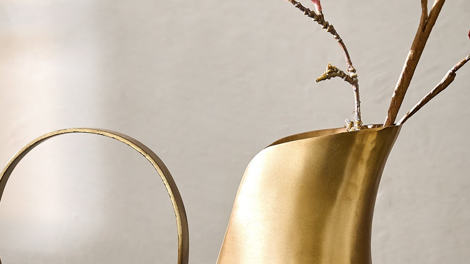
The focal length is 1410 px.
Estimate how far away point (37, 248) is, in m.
1.251
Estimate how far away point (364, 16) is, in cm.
125.0
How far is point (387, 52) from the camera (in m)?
1.249
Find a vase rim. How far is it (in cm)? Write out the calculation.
Position in the image: (331, 133)
Edges: (266, 146), (398, 125)
Span in pixels = sqrt((398 - 266)**2 + (146 - 125)**2) = 134 px
Real span ~ 9.1 cm
Depth = focal length * real span / span in pixels = 1410 * 9.1 / 134 = 95.8 cm
